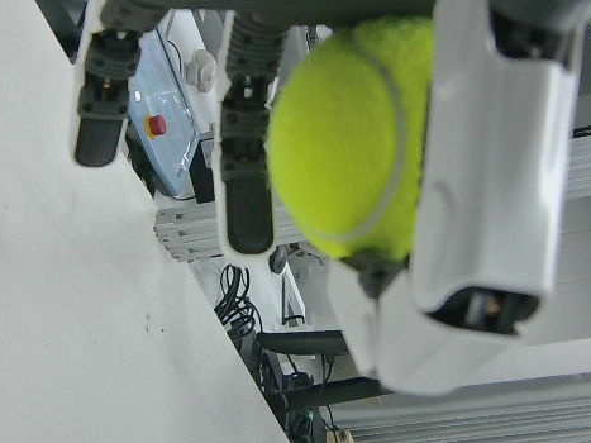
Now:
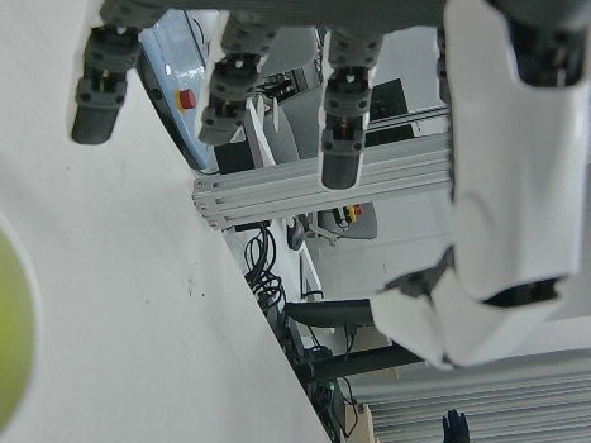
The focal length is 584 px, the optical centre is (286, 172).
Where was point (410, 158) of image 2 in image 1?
hidden
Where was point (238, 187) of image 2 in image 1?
[203, 219]
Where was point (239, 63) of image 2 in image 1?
moved
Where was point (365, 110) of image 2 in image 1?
moved
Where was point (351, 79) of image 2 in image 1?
moved
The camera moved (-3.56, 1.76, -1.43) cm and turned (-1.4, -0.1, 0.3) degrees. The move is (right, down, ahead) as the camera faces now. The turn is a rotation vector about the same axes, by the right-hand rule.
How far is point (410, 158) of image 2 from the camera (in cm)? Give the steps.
In image 1: hidden, so can't triangulate
Estimated depth: about 62.0 cm
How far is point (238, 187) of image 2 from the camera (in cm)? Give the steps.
In image 1: (203, 219)
Lens distortion: small
Without the rotation = (203, 219) rotated by (1.4, 0.1, -0.3) degrees = (204, 205)
Parallax in x = 204 - 238 = -34 px
Pixels from centre = 204 - 286 = -82 px
Depth = (focal length * move right - pixels from centre * move ahead) / parallax = (584 * (-3.56) - (-82) * (-1.43)) / (-34) = (-2079.04 - 117.26) / (-34) = -2196.3 / (-34) = 64.6 cm
